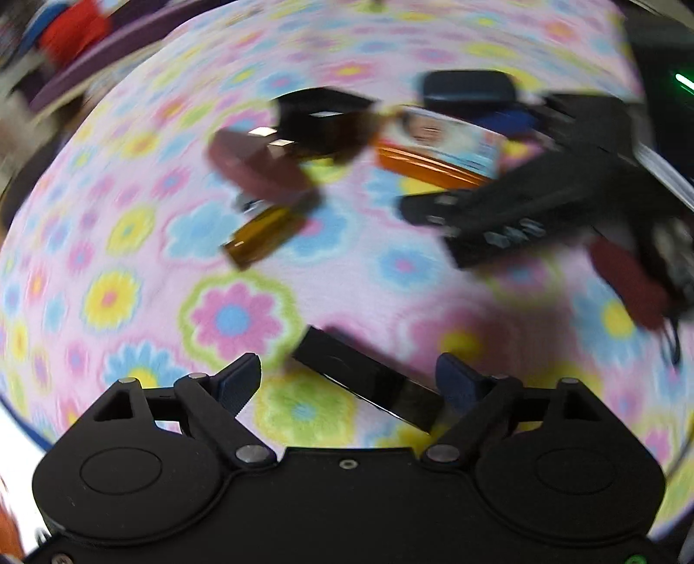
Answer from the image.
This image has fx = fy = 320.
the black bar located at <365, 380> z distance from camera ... 15.2 centimetres
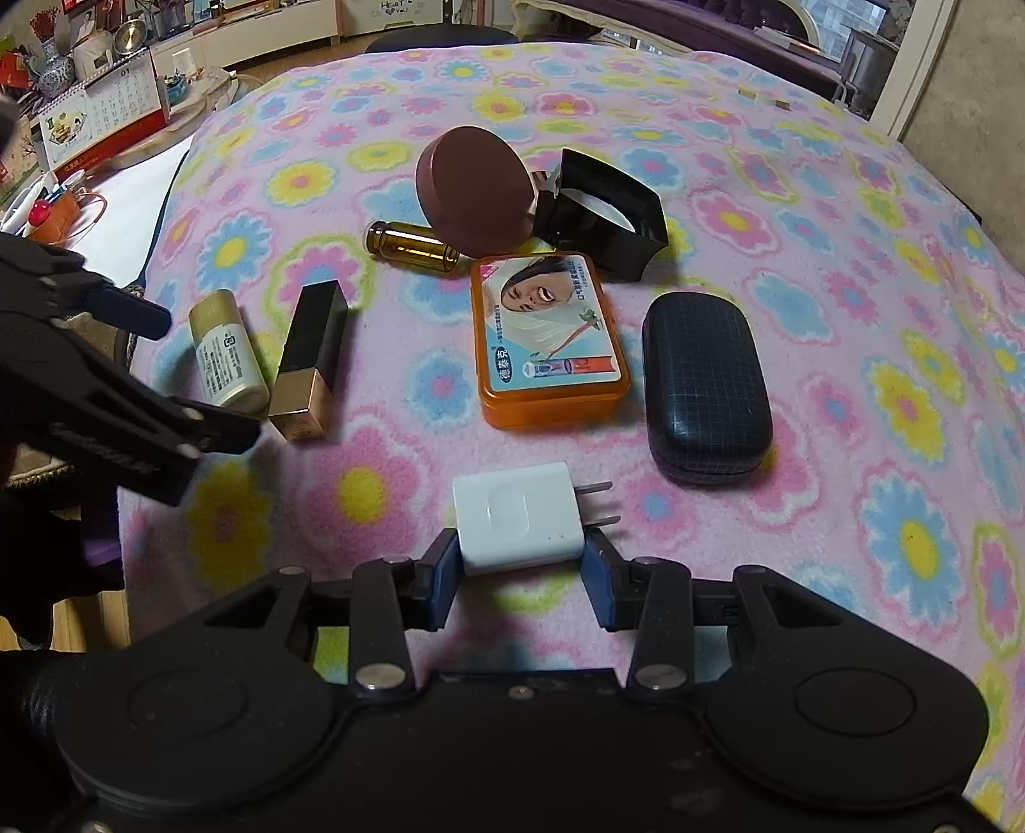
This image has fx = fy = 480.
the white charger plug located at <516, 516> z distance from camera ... 13.5 centimetres
